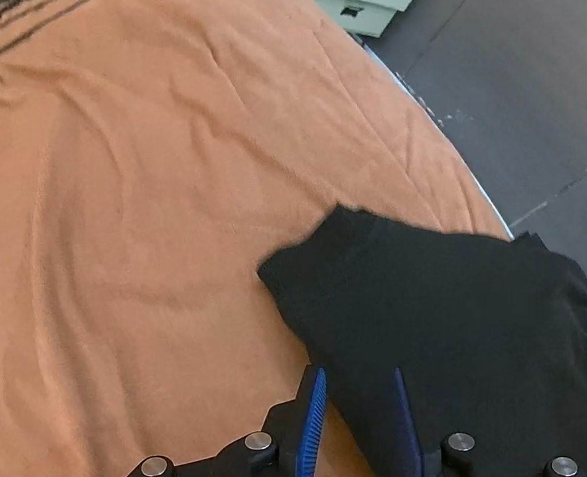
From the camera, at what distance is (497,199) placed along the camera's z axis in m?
0.971

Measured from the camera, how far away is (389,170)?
0.256 m

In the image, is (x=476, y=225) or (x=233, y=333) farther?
(x=476, y=225)

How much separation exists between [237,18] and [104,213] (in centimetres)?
20.1

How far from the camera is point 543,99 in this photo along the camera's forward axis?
741 millimetres

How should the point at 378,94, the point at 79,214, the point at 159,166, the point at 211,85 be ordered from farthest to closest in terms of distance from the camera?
the point at 378,94 → the point at 211,85 → the point at 159,166 → the point at 79,214

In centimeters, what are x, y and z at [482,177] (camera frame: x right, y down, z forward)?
(60.7, -21.9, 99.8)

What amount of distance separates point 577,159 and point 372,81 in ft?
2.668

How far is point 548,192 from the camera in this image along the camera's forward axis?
80.8 centimetres

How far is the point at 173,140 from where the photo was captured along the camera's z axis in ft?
0.681

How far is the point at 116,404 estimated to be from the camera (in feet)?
0.414

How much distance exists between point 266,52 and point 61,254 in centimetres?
21.6

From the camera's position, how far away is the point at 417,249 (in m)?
0.187

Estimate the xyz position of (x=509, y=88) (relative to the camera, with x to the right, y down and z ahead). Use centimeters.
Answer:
(61.8, -48.5, 82.2)

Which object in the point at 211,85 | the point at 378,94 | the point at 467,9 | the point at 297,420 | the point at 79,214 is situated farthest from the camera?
the point at 467,9

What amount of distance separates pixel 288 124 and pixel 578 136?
2.996ft

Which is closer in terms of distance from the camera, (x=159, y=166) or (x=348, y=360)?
(x=348, y=360)

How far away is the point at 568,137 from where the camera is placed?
2.322 ft

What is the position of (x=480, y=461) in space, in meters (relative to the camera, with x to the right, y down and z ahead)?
(0.041, 0.050, 0.057)

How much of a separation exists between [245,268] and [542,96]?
3.321 ft

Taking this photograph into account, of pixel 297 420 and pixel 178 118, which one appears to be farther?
pixel 178 118

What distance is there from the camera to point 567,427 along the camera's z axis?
0.149 meters
